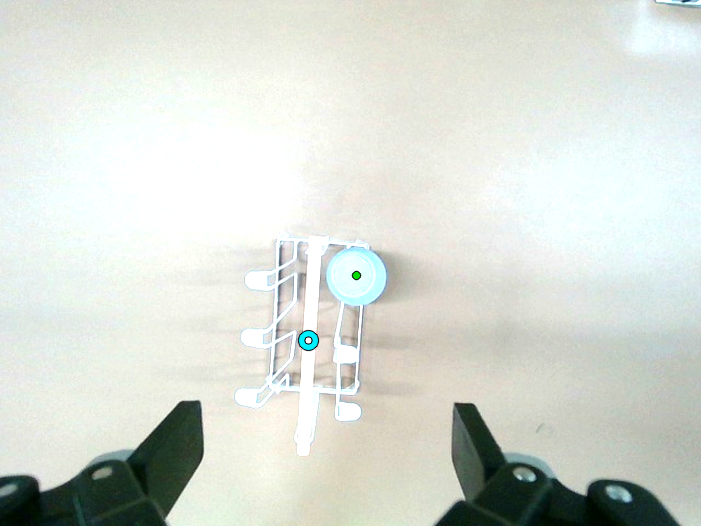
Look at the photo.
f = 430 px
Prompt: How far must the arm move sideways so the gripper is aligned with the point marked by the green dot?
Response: Right: 1.3 cm

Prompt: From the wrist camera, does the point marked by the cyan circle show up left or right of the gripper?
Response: Left

